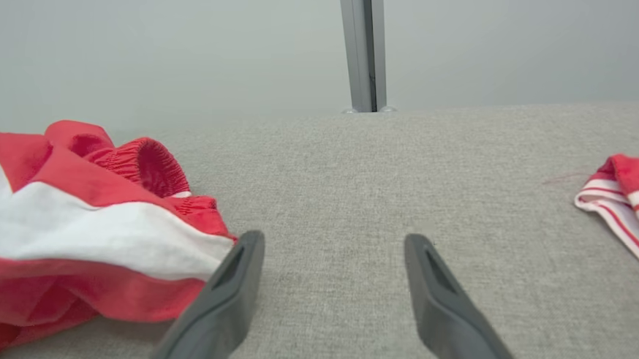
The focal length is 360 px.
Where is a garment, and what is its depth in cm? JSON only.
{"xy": [45, 228], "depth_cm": 12.7}
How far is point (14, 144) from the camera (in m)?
0.160
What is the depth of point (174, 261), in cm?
13.5
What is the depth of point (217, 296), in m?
0.080
